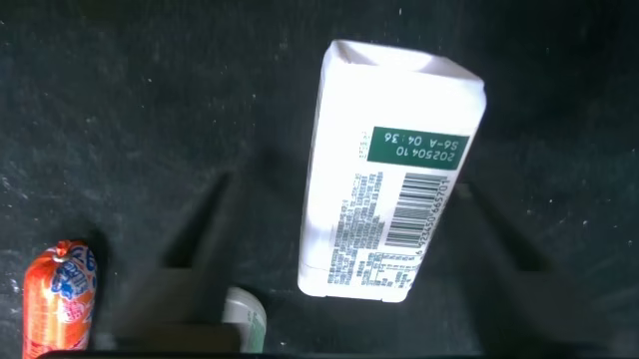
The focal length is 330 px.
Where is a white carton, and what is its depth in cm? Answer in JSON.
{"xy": [391, 170], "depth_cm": 8.5}
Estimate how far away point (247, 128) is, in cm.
12.4
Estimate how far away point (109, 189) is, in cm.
14.3
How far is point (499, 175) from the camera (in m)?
0.131
